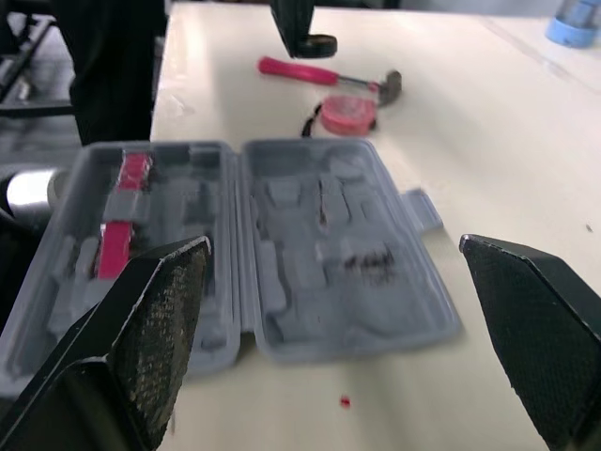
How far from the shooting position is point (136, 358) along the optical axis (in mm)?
61

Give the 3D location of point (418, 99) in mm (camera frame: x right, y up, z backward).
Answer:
(137, 152, -436)

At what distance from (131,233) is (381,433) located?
0.196 meters

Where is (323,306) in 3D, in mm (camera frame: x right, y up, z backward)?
(12, -50, -230)

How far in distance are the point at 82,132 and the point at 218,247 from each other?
83.5cm

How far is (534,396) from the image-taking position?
2.75 inches

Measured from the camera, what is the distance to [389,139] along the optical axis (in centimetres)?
37.1

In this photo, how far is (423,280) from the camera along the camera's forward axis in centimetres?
24.2

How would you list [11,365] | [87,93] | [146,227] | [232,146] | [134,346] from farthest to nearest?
[87,93] → [232,146] → [146,227] → [11,365] → [134,346]

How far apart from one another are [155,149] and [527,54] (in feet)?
1.963

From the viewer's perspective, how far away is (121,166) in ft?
1.007

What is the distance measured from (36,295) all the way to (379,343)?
0.652 ft

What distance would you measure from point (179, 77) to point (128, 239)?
0.279m

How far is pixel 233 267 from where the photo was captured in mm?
233

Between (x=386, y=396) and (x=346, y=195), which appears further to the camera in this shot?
(x=346, y=195)

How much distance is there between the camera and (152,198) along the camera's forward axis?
282 millimetres

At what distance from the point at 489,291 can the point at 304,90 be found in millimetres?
390

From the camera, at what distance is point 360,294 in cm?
24.0

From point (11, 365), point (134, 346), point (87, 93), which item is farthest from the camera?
point (87, 93)

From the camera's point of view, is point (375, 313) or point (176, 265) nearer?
point (176, 265)

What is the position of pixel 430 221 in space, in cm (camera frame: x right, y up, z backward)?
(9.1, 0.4, -26.4)

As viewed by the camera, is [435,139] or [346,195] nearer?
[346,195]

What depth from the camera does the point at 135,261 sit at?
2.95 inches
